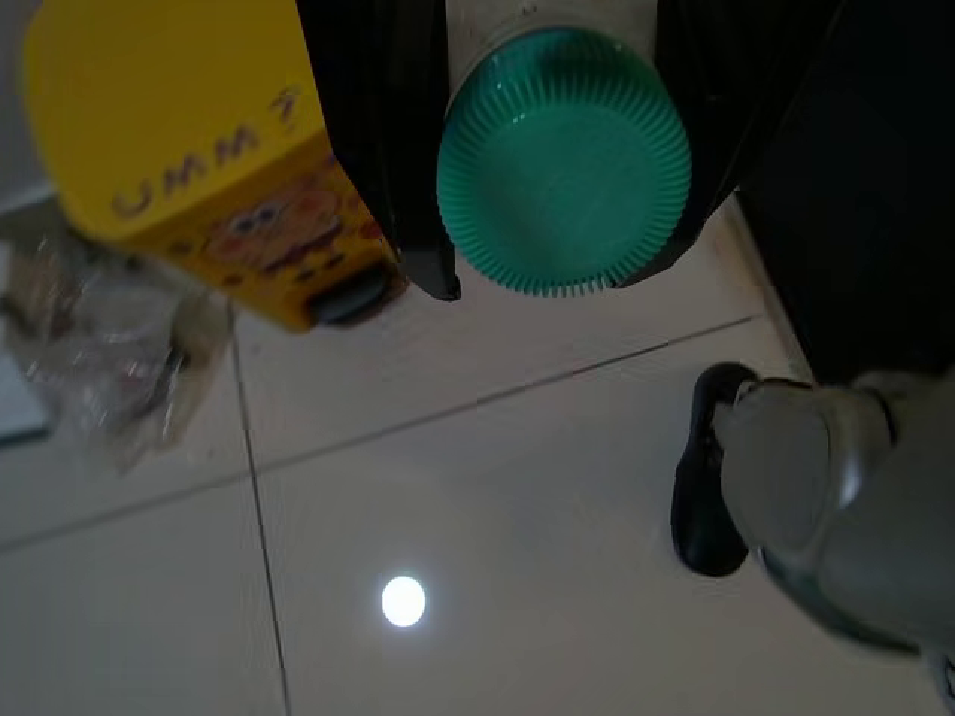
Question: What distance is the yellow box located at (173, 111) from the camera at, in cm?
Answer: about 38.0cm

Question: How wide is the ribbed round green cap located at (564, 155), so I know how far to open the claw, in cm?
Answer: about 2.9cm

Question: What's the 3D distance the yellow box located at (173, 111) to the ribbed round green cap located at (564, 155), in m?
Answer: about 0.402m

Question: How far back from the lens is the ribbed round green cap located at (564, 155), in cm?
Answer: about 6.7cm

